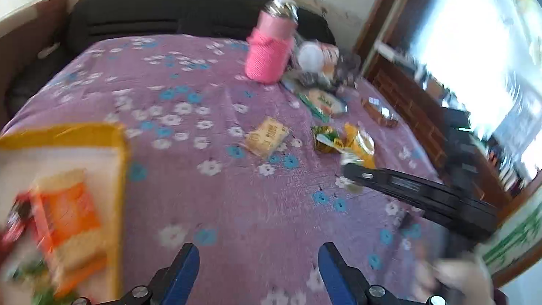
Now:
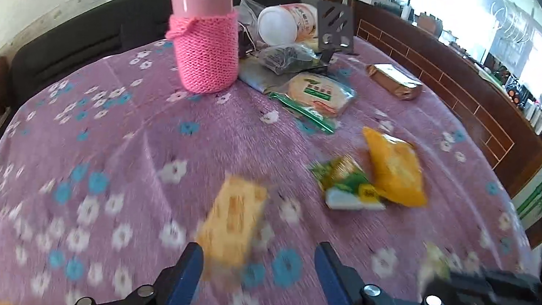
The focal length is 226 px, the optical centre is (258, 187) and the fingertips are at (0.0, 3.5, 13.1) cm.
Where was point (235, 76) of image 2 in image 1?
[279, 78]
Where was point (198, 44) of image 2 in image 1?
[267, 52]
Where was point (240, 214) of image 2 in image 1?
[273, 132]
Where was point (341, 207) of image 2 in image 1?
[322, 142]
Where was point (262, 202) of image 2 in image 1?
[284, 132]
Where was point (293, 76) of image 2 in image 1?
[313, 89]
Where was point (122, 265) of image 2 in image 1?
[202, 135]
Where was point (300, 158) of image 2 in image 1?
[306, 124]
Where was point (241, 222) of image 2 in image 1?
[273, 134]
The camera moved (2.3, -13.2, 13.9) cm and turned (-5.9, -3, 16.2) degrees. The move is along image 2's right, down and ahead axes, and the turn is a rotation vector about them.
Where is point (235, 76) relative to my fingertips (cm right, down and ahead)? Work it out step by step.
Match in image 1: (279, 78)
Lens distortion: too large to triangulate
Depth by eye ~ 26.2 cm
Right of the camera ~ -2.9 cm
Down from the camera ~ -14.2 cm
From the fingertips = (right, down, depth) - fingertips = (-2.9, -14.2, 26.2) - (0.0, 3.5, 13.1) = (-2.9, -17.7, 13.1) cm
If I closed now, would that point be between the fingertips? no
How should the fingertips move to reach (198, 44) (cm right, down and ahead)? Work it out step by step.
Match in image 1: (267, 52)
Lens distortion: too large to triangulate
Depth by eye ~ 19.9 cm
Right of the camera ~ -6.4 cm
Down from the camera ~ -15.3 cm
From the fingertips = (right, down, depth) - fingertips = (-6.4, -15.3, 19.9) - (0.0, 3.5, 13.1) = (-6.4, -18.8, 6.8) cm
If I closed now, would that point be between the fingertips? no
